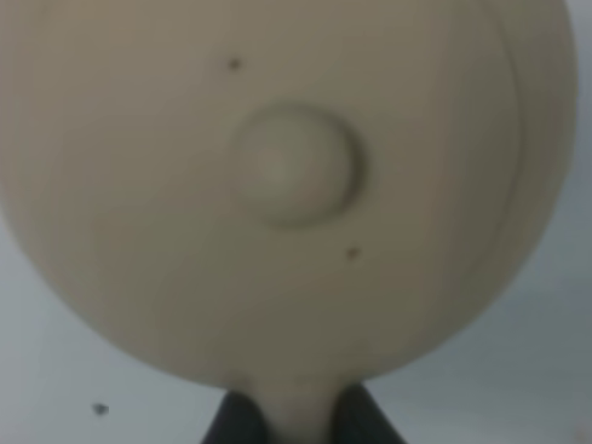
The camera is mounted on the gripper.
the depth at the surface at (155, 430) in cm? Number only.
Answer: 25.1
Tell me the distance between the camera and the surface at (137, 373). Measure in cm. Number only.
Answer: 24.9
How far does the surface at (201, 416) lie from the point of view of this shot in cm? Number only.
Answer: 25.3
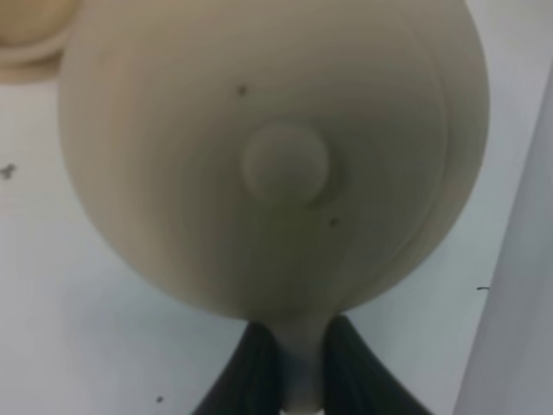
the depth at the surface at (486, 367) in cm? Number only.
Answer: 36.6
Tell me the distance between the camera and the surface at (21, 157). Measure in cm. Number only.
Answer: 20.3
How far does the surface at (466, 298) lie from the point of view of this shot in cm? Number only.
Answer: 34.1
